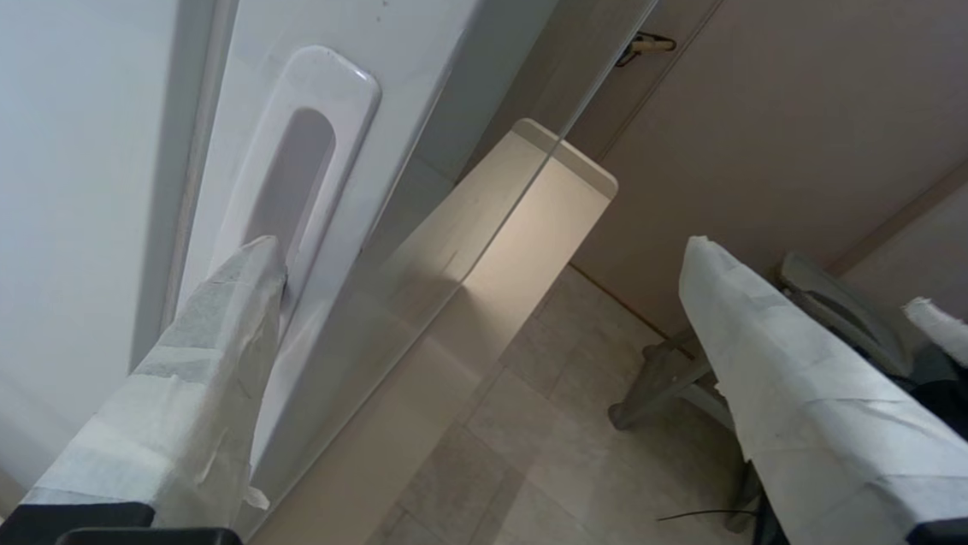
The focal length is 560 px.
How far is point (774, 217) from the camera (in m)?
1.772
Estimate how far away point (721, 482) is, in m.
1.906
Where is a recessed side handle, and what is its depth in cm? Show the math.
Pixel: (315, 121)
Opposite edges: (243, 165), (336, 202)
Size in the image = sqrt((336 - 243)^2 + (202 - 165)^2) = 100 px
Physical size ≈ 2.2 cm
Distance = focal length * physical size / size in the image = 560 * 2.2 / 100 = 12.3 cm
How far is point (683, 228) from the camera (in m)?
1.934
